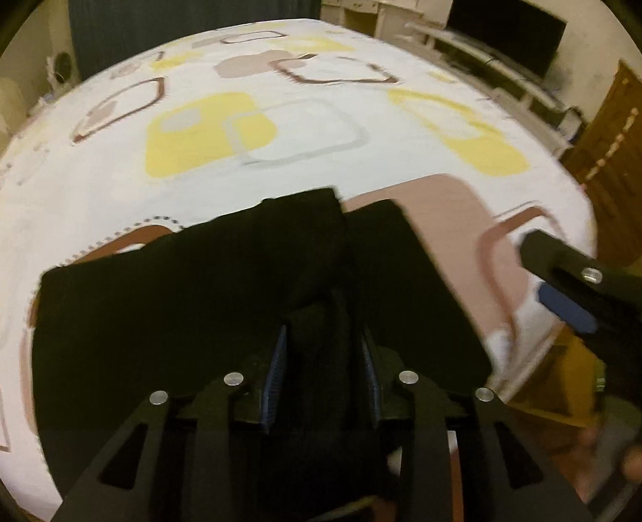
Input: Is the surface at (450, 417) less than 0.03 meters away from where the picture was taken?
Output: no
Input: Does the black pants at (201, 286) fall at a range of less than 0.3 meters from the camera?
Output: yes
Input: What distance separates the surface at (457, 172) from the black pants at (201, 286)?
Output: 0.309 meters
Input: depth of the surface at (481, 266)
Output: 0.212 meters
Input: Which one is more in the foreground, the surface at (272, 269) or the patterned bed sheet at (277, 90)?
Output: the surface at (272, 269)
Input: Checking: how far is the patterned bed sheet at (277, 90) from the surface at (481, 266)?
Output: 0.393 meters
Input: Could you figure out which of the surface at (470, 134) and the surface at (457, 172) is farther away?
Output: the surface at (470, 134)
